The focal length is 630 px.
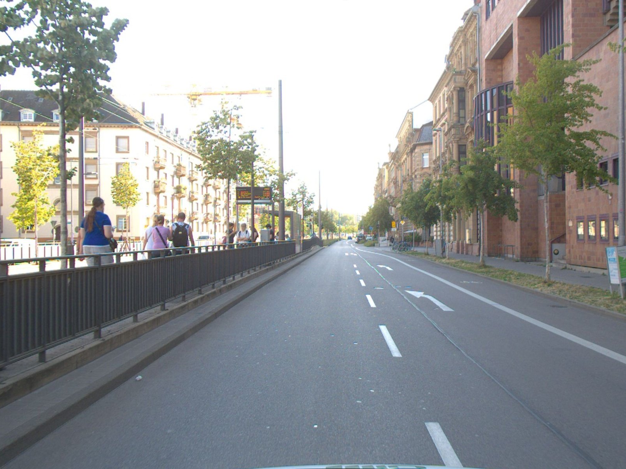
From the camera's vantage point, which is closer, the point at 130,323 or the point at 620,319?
the point at 130,323

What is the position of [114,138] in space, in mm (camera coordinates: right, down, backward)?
(-24971, -11473, -80777)

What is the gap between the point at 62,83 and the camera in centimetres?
852

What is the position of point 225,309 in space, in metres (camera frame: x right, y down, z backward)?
(-1.73, 1.41, -12.57)

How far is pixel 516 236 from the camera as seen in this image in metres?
35.0

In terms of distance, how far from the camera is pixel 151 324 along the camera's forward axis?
923 cm

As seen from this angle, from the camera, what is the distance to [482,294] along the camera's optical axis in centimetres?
1752

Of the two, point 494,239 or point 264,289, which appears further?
point 494,239

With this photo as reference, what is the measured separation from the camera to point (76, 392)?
5.81 m

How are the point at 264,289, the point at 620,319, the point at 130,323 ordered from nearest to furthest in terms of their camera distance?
the point at 130,323 → the point at 620,319 → the point at 264,289

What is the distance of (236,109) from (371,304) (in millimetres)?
9056

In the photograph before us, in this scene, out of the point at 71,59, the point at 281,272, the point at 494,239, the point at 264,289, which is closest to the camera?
the point at 71,59

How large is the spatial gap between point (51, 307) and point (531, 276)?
1956 centimetres

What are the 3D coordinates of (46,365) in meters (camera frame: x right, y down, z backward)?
(-2.54, 1.20, -6.17)

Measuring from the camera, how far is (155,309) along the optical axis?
1045 cm

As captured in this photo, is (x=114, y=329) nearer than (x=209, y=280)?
Yes

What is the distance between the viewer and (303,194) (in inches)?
2056

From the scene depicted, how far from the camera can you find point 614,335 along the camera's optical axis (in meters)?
10.4

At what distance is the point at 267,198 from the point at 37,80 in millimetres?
20699

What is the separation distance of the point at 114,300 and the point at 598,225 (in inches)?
796

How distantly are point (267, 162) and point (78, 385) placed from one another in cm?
2626

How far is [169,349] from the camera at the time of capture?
8.36m

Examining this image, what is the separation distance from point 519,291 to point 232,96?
35.2ft
